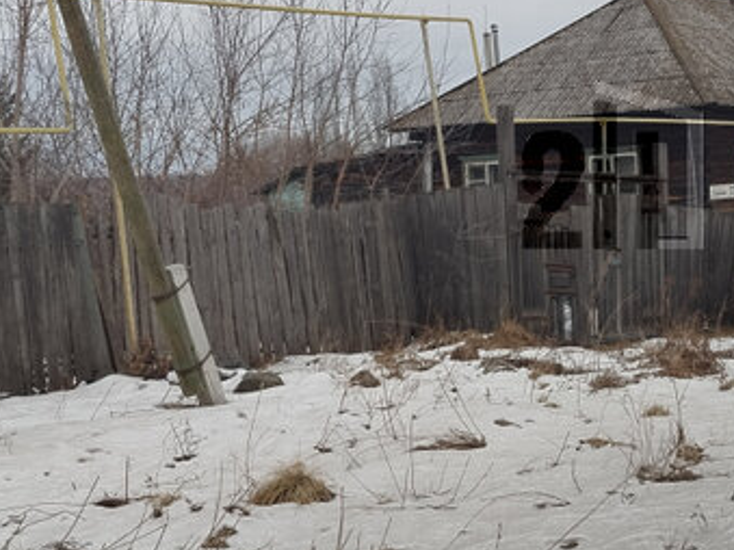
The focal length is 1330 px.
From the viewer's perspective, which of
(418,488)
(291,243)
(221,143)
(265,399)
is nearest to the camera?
(418,488)

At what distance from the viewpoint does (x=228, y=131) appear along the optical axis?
17750 mm

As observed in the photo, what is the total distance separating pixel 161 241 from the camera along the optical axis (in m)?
11.7

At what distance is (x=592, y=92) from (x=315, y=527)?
15.4 m

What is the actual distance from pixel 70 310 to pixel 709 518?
639 cm

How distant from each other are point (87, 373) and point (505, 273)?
4.52 m

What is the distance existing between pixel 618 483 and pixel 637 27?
54.9 ft

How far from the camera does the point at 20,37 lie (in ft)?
52.9

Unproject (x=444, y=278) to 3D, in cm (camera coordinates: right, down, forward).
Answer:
(83, 3, 1410)

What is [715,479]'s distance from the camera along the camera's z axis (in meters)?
7.10

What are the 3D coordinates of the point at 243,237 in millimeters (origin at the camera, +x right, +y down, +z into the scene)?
(-1078, -346, 12433)

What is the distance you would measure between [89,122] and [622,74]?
8763 millimetres

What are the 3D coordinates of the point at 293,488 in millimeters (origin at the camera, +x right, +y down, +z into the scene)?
(-373, 1137, 7316)

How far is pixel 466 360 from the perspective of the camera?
11.9 metres

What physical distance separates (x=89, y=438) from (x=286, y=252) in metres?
4.19

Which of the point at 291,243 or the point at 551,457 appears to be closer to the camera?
the point at 551,457

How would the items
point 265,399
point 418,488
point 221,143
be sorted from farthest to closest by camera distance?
1. point 221,143
2. point 265,399
3. point 418,488

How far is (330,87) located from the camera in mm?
18437

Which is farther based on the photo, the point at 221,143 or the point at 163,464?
the point at 221,143

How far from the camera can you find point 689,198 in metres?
19.6

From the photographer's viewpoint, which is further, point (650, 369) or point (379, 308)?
point (379, 308)

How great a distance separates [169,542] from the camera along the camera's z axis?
21.6 feet

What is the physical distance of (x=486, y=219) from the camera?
13798 mm
